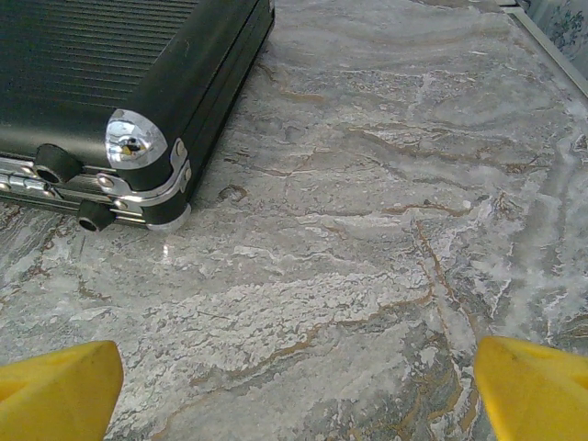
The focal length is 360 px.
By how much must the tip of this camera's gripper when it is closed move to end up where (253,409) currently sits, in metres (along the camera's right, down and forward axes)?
(-0.017, 0.035, 0.040)

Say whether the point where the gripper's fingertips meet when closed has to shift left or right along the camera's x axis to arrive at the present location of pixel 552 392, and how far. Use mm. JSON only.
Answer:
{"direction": "right", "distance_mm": 48}

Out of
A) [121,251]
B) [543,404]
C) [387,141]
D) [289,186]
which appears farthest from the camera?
[387,141]

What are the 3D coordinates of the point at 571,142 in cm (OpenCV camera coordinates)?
(17.2, -4.8, 22.2)

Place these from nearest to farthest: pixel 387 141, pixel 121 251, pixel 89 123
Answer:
pixel 89 123 < pixel 121 251 < pixel 387 141

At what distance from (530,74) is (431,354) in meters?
0.233

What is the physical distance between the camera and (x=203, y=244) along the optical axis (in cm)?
17.4

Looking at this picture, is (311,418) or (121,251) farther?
(121,251)

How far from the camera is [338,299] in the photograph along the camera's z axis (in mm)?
160

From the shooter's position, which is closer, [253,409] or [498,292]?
[253,409]

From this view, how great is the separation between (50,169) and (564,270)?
0.226 meters

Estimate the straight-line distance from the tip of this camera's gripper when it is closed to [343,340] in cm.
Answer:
6.1

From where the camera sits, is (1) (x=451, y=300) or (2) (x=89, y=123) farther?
(1) (x=451, y=300)

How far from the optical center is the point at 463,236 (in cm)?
18.0

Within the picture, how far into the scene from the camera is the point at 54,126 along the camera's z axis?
0.130m

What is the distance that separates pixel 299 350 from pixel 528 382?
8.8 centimetres

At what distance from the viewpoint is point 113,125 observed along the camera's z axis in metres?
0.128

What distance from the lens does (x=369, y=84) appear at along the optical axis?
252mm

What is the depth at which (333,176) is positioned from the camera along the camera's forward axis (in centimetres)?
20.1

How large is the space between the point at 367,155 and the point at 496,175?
74 mm

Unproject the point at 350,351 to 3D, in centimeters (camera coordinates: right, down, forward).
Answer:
(2.2, 5.4, 14.7)

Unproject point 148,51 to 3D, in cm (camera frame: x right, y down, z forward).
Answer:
(-6.3, -7.1, 15.1)

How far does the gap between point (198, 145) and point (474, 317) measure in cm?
14.8

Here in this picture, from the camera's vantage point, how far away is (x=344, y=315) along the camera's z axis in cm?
15.5

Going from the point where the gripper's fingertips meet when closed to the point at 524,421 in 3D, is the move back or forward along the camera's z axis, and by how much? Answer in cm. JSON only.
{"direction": "back", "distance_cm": 1.7}

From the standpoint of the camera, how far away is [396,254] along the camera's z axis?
0.174m

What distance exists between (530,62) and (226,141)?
0.789ft
